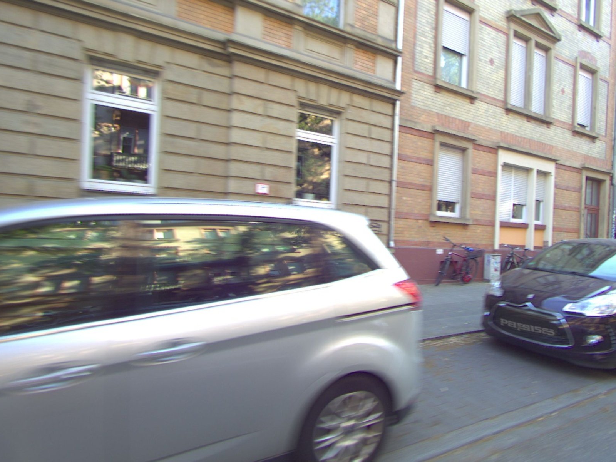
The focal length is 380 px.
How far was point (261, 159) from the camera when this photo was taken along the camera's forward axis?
7477 mm

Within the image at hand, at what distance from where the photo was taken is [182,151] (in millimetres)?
6954

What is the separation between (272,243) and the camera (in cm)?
220

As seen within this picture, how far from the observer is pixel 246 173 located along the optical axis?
734cm

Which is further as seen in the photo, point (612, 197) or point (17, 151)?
point (612, 197)

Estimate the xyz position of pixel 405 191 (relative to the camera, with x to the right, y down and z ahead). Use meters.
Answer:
(2.47, -0.94, 9.45)

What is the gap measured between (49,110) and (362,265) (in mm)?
5921

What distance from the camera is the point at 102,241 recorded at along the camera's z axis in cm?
188

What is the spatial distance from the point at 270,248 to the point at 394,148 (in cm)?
780

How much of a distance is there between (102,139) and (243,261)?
5380 mm

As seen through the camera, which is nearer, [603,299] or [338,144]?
[603,299]

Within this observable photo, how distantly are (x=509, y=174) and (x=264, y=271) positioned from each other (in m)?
11.5

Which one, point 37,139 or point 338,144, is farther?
point 338,144

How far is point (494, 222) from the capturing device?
11.1 meters

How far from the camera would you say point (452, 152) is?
34.3ft

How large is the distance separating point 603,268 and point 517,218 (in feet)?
26.8

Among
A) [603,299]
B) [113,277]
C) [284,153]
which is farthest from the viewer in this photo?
[284,153]

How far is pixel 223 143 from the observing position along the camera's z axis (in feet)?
24.0

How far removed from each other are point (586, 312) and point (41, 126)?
7761mm

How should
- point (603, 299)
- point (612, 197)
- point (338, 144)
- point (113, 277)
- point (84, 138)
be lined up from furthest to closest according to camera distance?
point (612, 197) → point (338, 144) → point (84, 138) → point (603, 299) → point (113, 277)

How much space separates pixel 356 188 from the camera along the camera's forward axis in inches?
338

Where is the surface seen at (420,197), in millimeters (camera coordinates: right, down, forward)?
(2930, -834, 9734)

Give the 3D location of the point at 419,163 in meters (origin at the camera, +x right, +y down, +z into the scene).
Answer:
(2.87, -1.67, 9.64)
